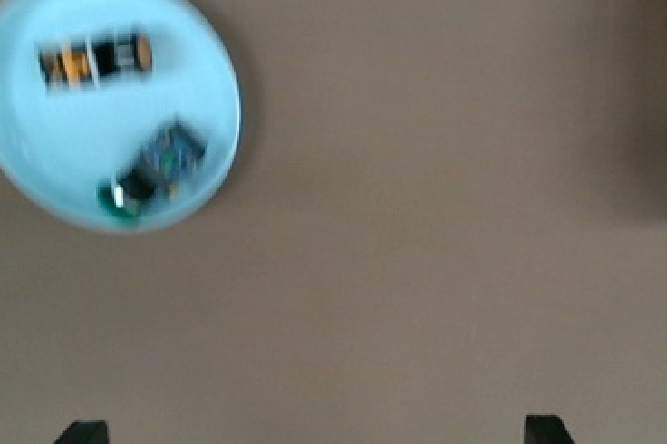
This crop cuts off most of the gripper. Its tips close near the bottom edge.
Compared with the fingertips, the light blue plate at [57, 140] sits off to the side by 22 centimeters left.
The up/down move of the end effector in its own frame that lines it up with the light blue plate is 5 centimeters up.
